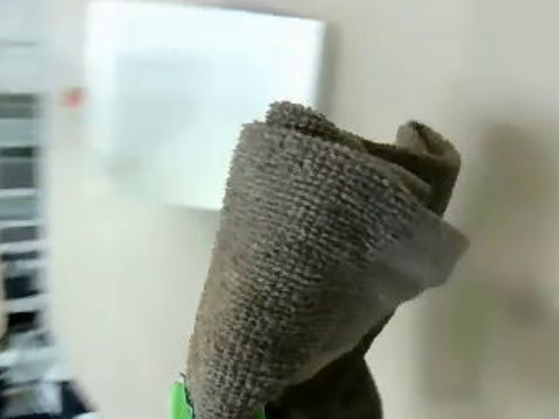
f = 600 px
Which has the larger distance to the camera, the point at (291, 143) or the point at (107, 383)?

The point at (107, 383).

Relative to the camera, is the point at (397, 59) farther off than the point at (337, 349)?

Yes.

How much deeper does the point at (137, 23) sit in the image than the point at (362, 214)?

7.1 in.

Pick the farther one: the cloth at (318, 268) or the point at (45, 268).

The point at (45, 268).

